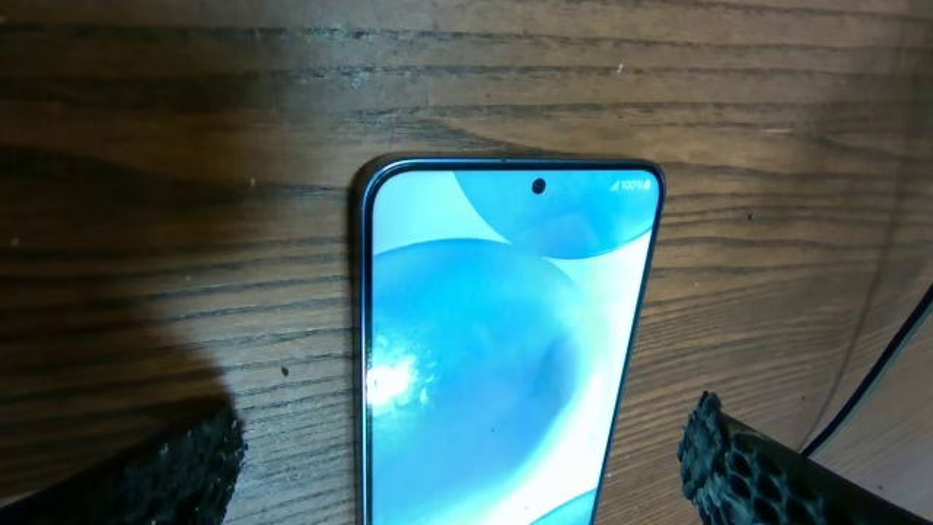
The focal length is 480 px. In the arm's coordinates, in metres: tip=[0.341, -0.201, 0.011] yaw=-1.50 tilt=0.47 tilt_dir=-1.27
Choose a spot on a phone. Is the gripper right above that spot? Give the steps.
Phone: pixel (503, 350)
Where the gripper would land: (435, 392)
Gap right in the image ≈ 0.017 m
Gap up in the image ≈ 0.007 m
Image right, in the arm's axes = (cos(yaw), sin(yaw)) = (cos(-1.50), sin(-1.50)) = (0.071, -0.997)
Image up, in the arm's axes = (-sin(yaw), cos(yaw)) = (0.997, 0.071)
Move = gap right * image right + gap up * image up = 0.017 * (0.071, -0.997) + 0.007 * (0.997, 0.071) = (0.008, -0.016) m
Goal = tip + move = (0.341, -0.201) + (0.008, -0.016) = (0.349, -0.217) m
Length of the move = sqrt(0.008^2 + (-0.016)^2) = 0.018 m
Lined up (within 0.02 m)? 0.018 < 0.02, so yes
